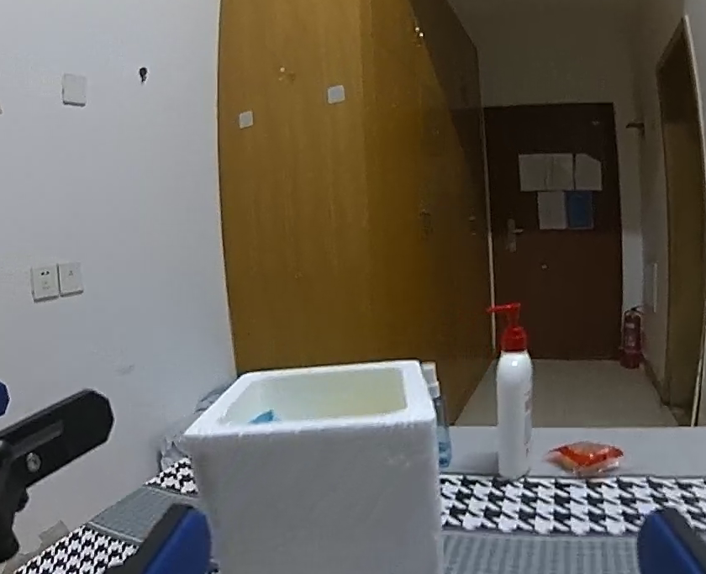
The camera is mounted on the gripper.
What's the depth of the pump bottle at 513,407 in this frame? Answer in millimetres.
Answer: ~537 millimetres.
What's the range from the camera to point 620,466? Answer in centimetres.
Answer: ~52.8 centimetres.
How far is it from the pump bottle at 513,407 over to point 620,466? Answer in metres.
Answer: ~0.163 metres.
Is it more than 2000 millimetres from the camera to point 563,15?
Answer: Yes.
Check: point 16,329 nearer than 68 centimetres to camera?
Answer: No.
